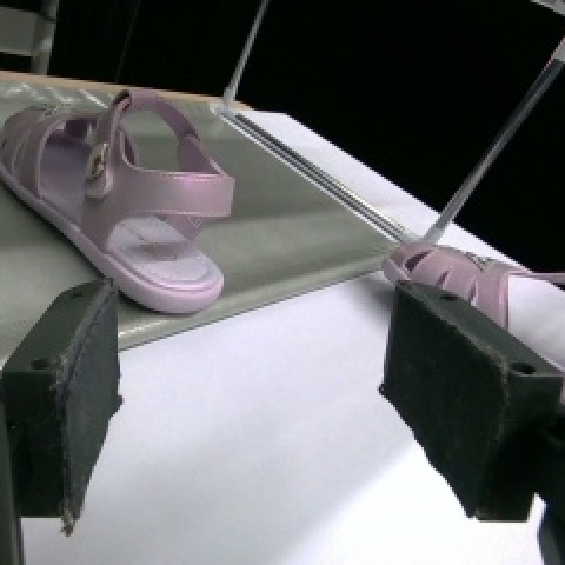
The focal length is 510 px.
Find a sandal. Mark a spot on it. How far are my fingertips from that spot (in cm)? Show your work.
Where the fingertips would meet: pixel (253, 316), depth ≈ 11.4 cm
Sandal: pixel (130, 213), depth ≈ 21.1 cm
Ahead = object depth - fingertip depth = 21.1 - 11.4 = 9.7 cm
Right of the fingertips ≈ -4.2 cm
Down from the fingertips ≈ -3.6 cm
Distance = √(ahead² + right² + down²) = √(9.7² + (-4.2)² + (-3.6)²) = 11.2 cm
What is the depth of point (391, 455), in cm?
22.1
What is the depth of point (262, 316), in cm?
27.0
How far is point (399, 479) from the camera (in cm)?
21.2
